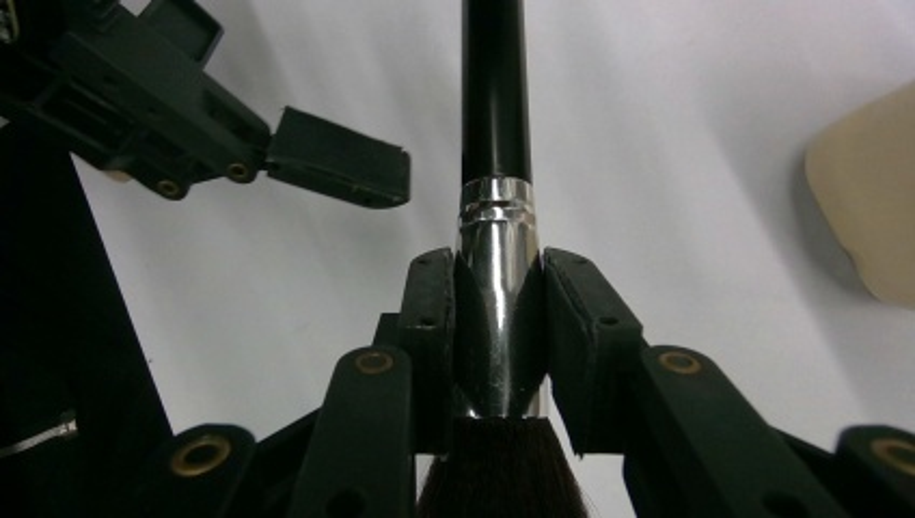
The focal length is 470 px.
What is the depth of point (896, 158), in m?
0.15
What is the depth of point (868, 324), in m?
0.19
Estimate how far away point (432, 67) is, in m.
0.21
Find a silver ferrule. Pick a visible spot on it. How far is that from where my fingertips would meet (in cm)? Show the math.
Where the fingertips would meet: pixel (493, 286), depth ≈ 11.2 cm
Silver ferrule: pixel (499, 346), depth ≈ 7.8 cm
Forward = object depth − fingertip depth = 7.8 − 11.2 = -3.4 cm
Right of the fingertips ≈ -0.2 cm
Down from the fingertips ≈ 0.8 cm
Distance = √(forward² + right² + down²) = √((-3.4)² + (-0.2)² + 0.8²) = 3.5 cm
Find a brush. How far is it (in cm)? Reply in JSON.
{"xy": [499, 478], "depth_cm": 6.9}
